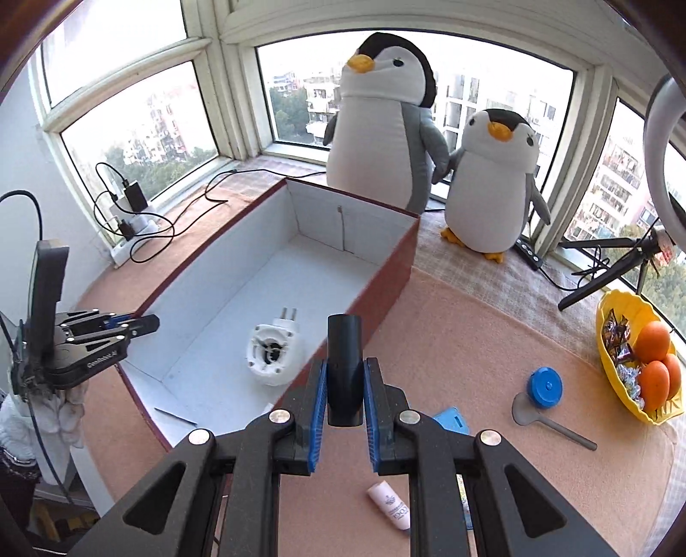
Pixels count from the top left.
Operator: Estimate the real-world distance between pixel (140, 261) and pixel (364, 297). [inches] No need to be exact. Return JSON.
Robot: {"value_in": 18}
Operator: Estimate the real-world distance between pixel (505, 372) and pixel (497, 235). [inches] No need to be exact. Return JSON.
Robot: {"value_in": 7}
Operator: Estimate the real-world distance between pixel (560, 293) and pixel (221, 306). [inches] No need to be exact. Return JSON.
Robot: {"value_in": 20}
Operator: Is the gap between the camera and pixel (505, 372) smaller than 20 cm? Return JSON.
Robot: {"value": false}
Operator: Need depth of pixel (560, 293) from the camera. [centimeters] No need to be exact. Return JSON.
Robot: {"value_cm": 31}
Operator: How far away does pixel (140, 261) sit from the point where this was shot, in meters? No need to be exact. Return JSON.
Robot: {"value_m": 0.40}
